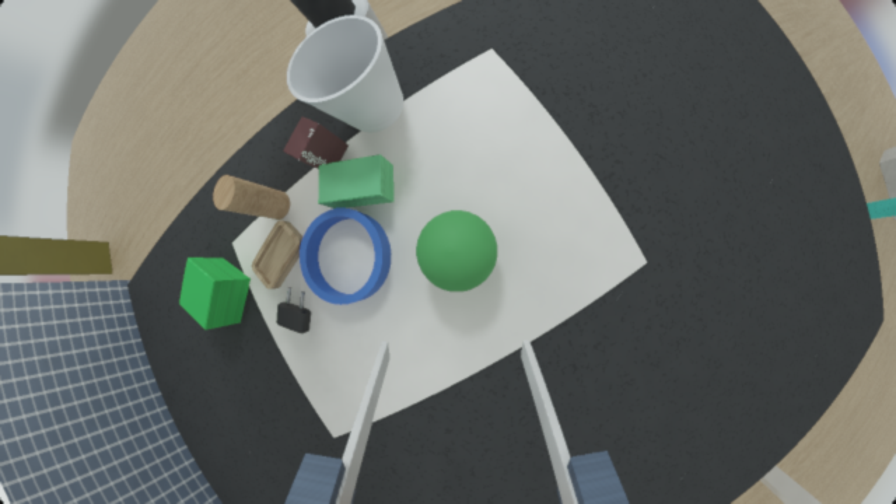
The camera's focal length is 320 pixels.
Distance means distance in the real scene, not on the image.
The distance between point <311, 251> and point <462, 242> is 168mm.
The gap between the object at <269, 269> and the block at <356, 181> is 49mm.
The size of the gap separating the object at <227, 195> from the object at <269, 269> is 6mm.
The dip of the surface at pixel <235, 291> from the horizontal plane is 90 degrees.
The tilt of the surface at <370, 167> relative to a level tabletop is 0 degrees.
